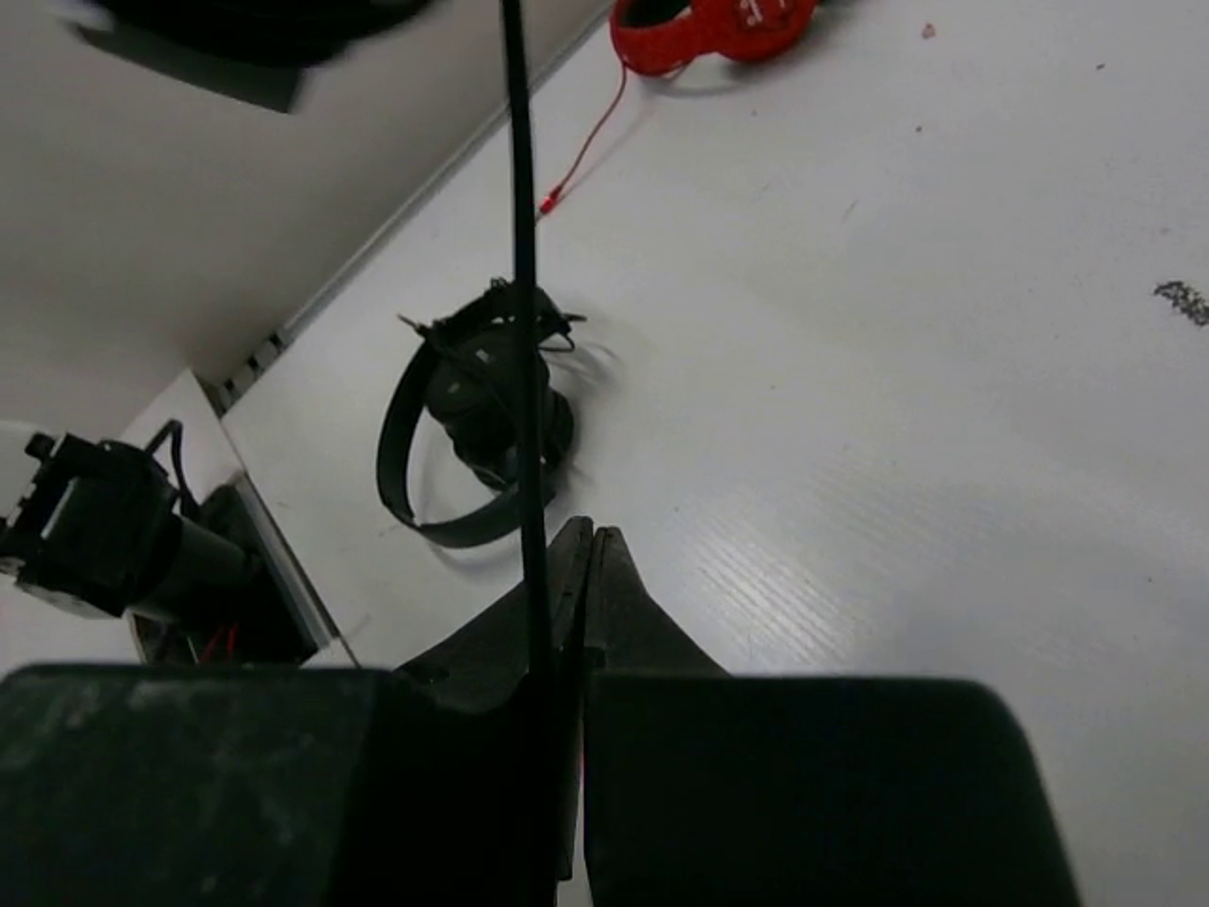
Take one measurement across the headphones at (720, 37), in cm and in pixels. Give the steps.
Real size ≈ 13.6 cm
Edges: (613, 37), (798, 37)
Size in the image = 798 - 613 = 185 px
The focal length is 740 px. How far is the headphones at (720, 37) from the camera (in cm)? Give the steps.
Depth = focal length · real size / size in the image = 740 · 13.6 / 185 = 54.4 cm
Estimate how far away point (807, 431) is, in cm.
36.3
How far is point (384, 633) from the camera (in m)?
0.42
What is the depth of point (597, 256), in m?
0.51
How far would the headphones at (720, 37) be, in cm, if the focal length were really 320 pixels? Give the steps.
Depth = focal length · real size / size in the image = 320 · 13.6 / 185 = 23.5 cm
